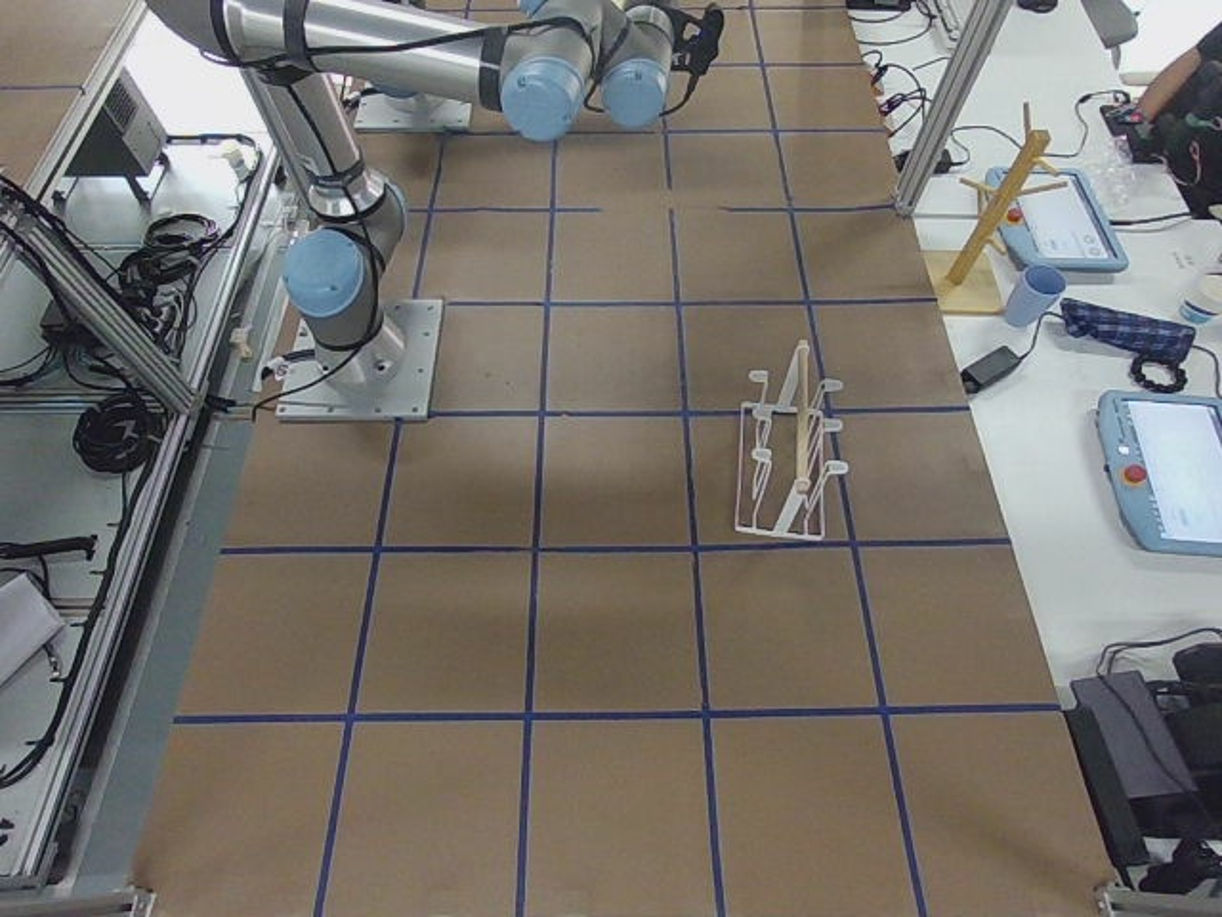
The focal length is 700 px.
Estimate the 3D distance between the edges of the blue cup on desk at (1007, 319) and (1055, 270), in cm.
12.1
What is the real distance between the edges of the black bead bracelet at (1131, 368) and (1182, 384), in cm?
8.9
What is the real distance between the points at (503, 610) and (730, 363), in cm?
56.7
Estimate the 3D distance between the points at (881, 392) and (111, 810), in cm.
189.1
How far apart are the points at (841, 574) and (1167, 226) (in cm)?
116.2
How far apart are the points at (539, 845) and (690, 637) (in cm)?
32.6
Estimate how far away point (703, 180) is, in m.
1.457
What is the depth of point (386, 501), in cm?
110.2
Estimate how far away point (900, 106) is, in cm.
166.1
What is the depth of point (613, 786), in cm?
90.5
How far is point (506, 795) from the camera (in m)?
0.900
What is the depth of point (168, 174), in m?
2.440
